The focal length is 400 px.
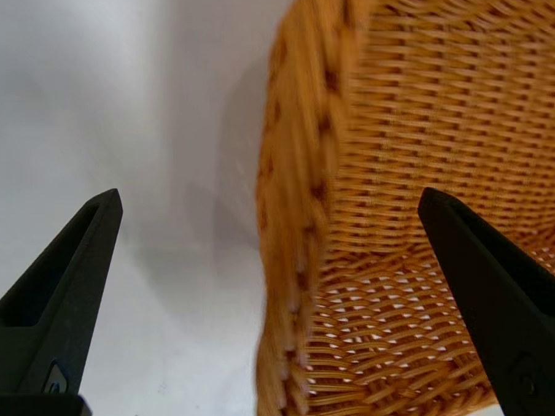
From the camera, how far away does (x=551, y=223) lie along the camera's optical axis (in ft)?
0.902

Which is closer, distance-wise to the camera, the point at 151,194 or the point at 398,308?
the point at 151,194

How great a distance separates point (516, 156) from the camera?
9.42 inches

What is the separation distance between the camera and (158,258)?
0.183 metres

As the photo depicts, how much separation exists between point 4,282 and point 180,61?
0.118m

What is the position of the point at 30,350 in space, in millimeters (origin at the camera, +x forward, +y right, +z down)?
(64, -43, 25)

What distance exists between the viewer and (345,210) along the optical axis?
20.6 centimetres

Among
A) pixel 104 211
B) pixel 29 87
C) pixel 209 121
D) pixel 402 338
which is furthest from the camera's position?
pixel 402 338

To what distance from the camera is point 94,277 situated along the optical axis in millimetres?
96

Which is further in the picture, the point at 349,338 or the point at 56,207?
the point at 349,338

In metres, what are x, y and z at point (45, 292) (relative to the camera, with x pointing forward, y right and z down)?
(0.081, -0.050, 0.018)

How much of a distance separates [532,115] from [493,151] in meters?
0.030

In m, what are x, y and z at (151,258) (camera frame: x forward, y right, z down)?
(0.182, -0.059, 0.024)

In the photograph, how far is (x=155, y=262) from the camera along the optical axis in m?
0.183

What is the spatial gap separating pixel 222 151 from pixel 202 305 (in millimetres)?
82

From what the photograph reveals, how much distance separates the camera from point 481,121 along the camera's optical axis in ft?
0.718

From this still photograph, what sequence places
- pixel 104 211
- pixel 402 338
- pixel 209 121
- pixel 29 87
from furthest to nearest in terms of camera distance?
pixel 402 338
pixel 209 121
pixel 29 87
pixel 104 211

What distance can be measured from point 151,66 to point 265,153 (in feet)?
0.191

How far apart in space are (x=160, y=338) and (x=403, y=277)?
133 mm

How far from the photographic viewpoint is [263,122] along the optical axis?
0.179 metres

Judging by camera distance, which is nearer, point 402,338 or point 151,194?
point 151,194

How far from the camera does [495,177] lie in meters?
0.238

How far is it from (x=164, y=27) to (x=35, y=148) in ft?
0.220
